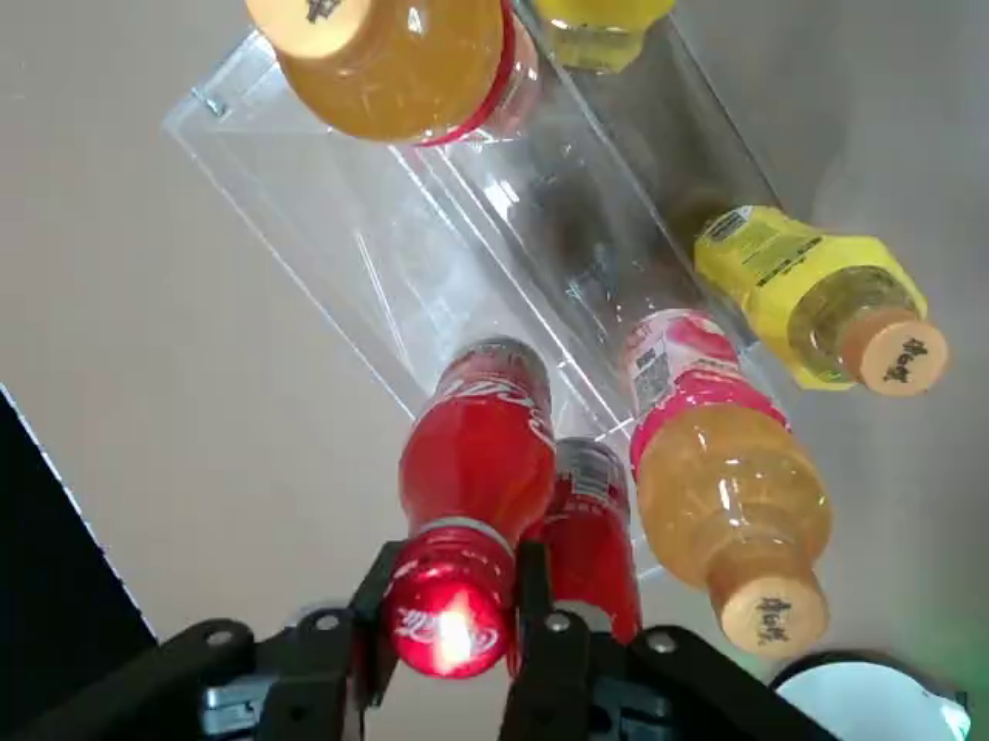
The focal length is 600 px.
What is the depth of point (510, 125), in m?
0.33
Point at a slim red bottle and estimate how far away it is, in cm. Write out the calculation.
Location: (475, 470)
Opposite edges: (403, 499), (541, 514)
Span in pixels = √((541 − 403)² + (514 − 499)²) = 139 px
Actual span ≈ 3.9 cm
Depth = focal length × actual span ÷ span in pixels = 600 × 3.9 ÷ 139 = 16.8 cm
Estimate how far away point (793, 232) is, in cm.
30.3
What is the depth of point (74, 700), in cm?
8.7
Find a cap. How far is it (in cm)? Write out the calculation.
Location: (893, 351)
Opposite edges: (860, 317), (929, 386)
Span in pixels = √((929 − 860)² + (386 − 317)²) = 98 px
Actual span ≈ 3.3 cm
Depth = focal length × actual span ÷ span in pixels = 600 × 3.3 ÷ 98 = 20.2 cm
